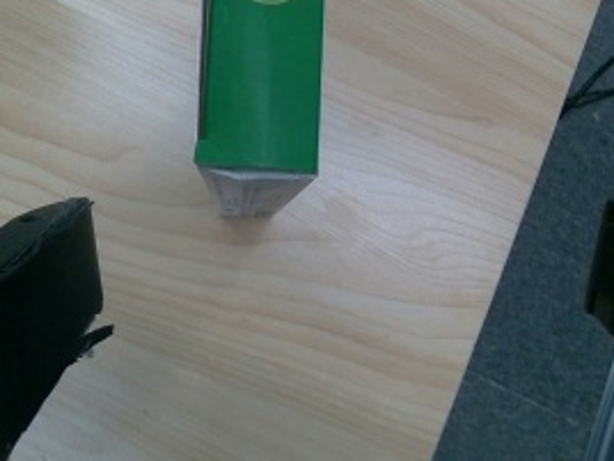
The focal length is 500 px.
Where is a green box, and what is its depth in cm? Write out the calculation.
Position in the image: (257, 150)
Opposite edges: (201, 60), (320, 64)
Span in pixels = √((320 − 201)² + (64 − 60)²) = 119 px
Real span ≈ 2.6 cm
Depth = focal length × real span / span in pixels = 500 × 2.6 / 119 = 10.9 cm
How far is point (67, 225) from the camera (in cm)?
8.0
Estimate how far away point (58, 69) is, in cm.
24.2
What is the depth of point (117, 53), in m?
0.247
